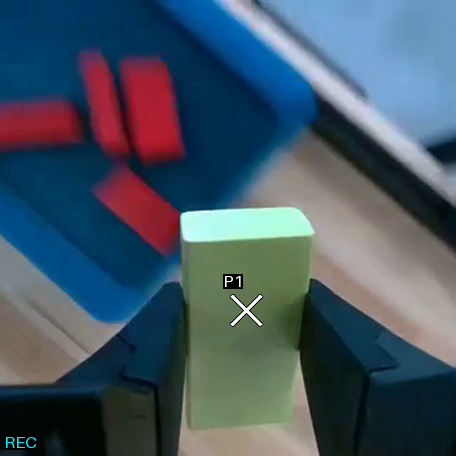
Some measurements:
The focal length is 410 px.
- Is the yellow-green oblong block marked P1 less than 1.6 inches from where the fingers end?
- yes
